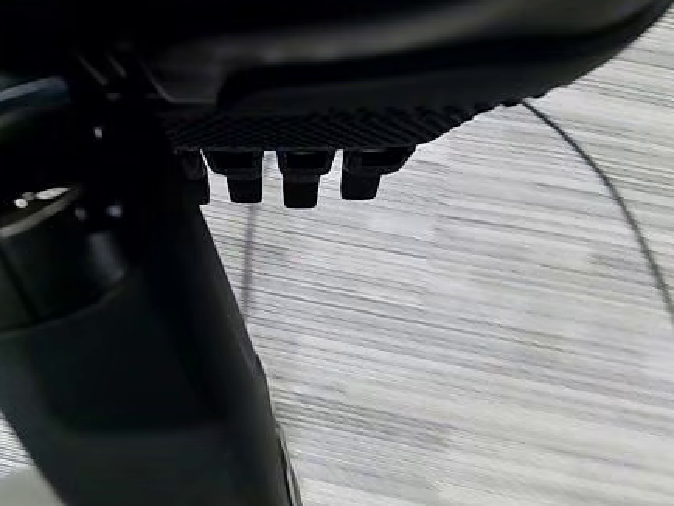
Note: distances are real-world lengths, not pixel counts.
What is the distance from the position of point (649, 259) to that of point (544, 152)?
198mm

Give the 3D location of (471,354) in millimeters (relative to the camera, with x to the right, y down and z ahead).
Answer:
(177, 138, 644)

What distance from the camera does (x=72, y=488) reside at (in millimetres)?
63

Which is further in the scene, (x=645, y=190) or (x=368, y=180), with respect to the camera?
(x=645, y=190)

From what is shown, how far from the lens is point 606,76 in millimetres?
733

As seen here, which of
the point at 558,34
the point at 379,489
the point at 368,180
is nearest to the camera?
the point at 558,34

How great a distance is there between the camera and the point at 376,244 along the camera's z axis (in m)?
0.665

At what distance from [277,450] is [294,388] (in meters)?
0.551

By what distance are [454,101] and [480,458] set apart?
650 mm

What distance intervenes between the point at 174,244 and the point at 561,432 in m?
0.695

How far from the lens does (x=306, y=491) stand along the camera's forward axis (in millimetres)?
592

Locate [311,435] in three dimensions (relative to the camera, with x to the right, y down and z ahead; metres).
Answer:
(-0.034, 0.245, 0.607)

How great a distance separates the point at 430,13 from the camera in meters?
0.053

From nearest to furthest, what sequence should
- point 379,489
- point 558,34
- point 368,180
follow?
point 558,34 < point 368,180 < point 379,489

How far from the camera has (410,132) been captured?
0.259ft

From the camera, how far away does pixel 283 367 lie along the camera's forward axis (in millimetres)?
620

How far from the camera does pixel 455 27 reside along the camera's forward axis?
5.5 cm

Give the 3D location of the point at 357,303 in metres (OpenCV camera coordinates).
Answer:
(0.027, 0.070, 0.646)

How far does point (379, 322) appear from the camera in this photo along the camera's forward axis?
643 millimetres

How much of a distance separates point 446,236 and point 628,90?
1.075 feet

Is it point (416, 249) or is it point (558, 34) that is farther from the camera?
point (416, 249)

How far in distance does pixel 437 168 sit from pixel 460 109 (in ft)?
2.108

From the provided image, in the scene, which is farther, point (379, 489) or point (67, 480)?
point (379, 489)
